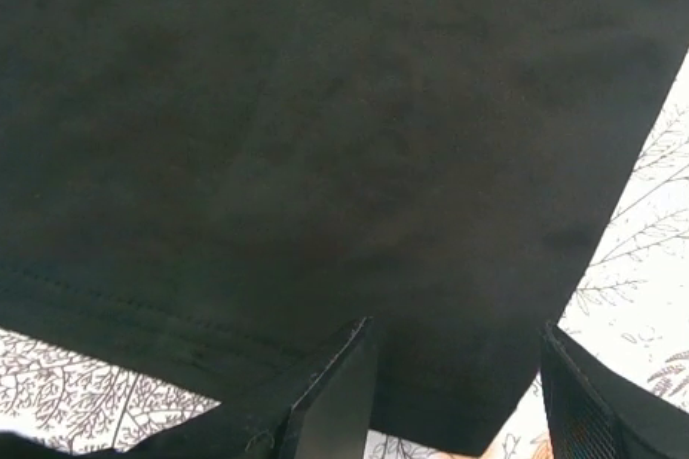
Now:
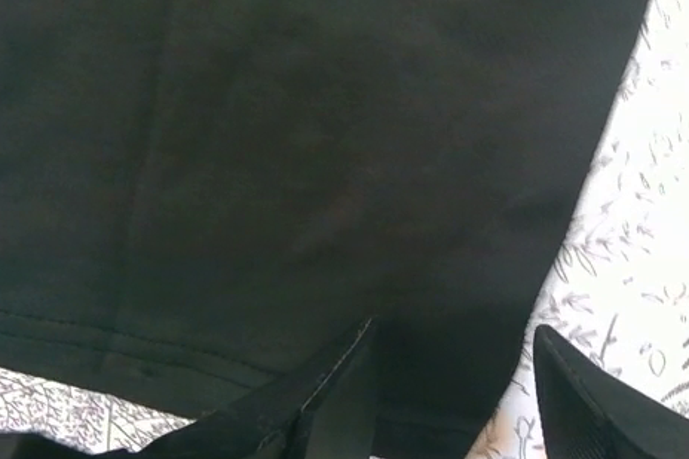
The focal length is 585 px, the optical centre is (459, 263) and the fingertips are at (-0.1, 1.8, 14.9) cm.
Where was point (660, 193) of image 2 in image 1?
[646, 255]
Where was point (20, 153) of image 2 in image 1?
[117, 137]
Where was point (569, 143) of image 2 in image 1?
[601, 188]
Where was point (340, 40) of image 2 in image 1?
[429, 78]
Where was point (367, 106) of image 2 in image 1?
[441, 135]
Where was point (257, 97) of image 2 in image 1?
[350, 115]
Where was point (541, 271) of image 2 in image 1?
[566, 291]
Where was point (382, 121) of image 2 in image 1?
[451, 150]
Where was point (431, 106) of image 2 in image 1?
[493, 145]
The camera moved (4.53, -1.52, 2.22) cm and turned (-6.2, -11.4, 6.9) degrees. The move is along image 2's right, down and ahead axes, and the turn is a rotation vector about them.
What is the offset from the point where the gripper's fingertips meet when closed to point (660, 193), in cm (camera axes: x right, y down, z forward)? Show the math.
Same point in image 1: (646, 255)
Lens distortion: small
Corrected for the turn = (646, 255) rotated by (6.2, 11.4, -6.9) degrees = (781, 155)
Shift in x = 781 - 660 = 121 px
Pixels from centre = 781 - 459 = 322 px
Depth = (focal length * move right - pixels from centre * move ahead) / shift = (585 * 4.53 - 322 * 2.22) / 121 = (2650.05 - 714.84) / 121 = 1935.21 / 121 = 16.0 cm
Right of the camera = (x - centre x) * depth / focal length = (660 - 459) * 16.0 / 585 = 5.5 cm
Down from the camera = (y - centre y) * depth / focal length = (193 - 263) * 16.0 / 585 = -1.9 cm
Offset = (right, down, depth) - fingertips = (5.5, -1.9, 16.0) - (-0.1, 1.8, 14.9) = (5.6, -3.7, 1.1) cm
Would closing now pinch that exact spot? no
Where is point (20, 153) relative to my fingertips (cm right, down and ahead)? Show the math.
Same point in image 1: (117, 137)
Lens distortion: small
Corrected for the turn = (117, 137) rotated by (6.2, 11.4, -6.9) degrees = (237, 117)
Shift in x = 237 - 20 = 217 px
Pixels from centre = 237 - 459 = -222 px
Depth = (focal length * move right - pixels from centre * move ahead) / shift = (585 * 4.53 - (-222) * 2.22) / 217 = (2650.05 - (-492.84)) / 217 = 3142.89 / 217 = 14.5 cm
Right of the camera ≈ -11.1 cm
Down from the camera ≈ -2.8 cm
Offset = (right, down, depth) - fingertips = (-11.1, -2.8, 14.5) - (-0.1, 1.8, 14.9) = (-11.0, -4.6, -0.4) cm
Would closing now pinch that exact spot? no
